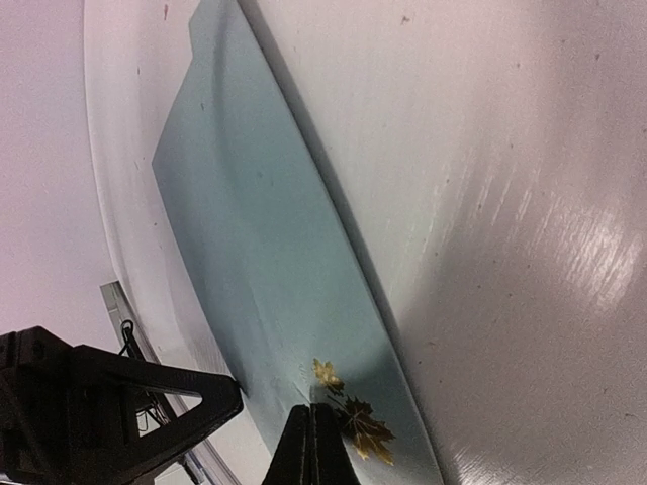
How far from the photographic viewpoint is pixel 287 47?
0.064 meters

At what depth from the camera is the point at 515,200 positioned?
39 millimetres

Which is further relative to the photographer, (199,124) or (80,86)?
(80,86)

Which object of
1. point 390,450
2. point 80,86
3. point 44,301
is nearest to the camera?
point 390,450

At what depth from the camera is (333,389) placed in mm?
87

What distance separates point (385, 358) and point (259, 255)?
4.6 centimetres

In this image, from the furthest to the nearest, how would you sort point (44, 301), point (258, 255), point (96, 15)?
point (44, 301) → point (96, 15) → point (258, 255)

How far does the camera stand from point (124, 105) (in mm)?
186

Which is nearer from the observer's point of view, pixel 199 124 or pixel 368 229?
pixel 368 229

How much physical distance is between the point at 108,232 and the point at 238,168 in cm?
45.7

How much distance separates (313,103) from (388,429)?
73 mm

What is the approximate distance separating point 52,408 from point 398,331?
5.92 inches

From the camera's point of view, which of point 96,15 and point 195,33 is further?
point 96,15

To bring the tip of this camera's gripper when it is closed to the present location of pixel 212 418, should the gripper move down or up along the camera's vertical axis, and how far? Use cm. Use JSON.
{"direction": "down", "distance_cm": 2.1}

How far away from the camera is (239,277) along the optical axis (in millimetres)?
112

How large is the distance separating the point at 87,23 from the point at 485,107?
1.530ft

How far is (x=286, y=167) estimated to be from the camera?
0.244 ft

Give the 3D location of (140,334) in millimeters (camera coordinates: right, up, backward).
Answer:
(-257, -134, -451)

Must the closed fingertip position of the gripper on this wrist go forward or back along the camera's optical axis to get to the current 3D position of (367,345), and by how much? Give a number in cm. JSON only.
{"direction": "back", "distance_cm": 2.3}

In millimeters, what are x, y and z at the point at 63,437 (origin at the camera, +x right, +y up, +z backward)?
(-110, -84, -106)

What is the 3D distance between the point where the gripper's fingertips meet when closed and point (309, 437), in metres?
0.015

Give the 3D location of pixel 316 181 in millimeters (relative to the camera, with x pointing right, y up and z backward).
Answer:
(0, 12, -68)

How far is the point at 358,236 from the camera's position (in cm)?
6.4

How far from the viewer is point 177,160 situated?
0.425 ft

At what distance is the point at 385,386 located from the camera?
0.069 meters

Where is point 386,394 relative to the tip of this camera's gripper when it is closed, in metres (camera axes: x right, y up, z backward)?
(0.016, 0.019, 0.024)

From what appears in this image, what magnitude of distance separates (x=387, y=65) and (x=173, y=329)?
0.241 metres
